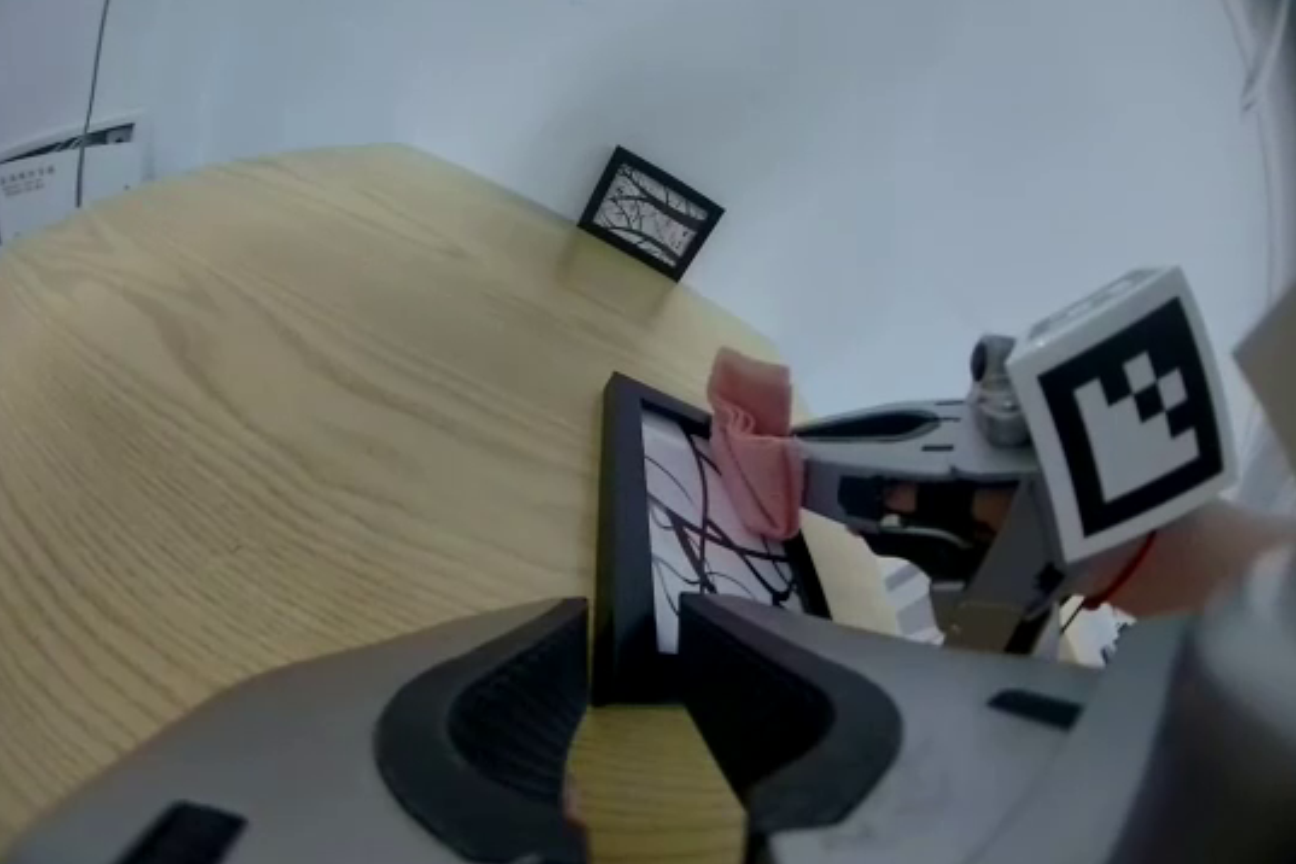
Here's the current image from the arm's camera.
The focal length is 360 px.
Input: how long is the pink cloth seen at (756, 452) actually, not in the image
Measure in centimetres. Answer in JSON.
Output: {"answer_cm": 8.7}
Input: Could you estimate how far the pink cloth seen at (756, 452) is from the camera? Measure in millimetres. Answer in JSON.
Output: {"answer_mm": 165}
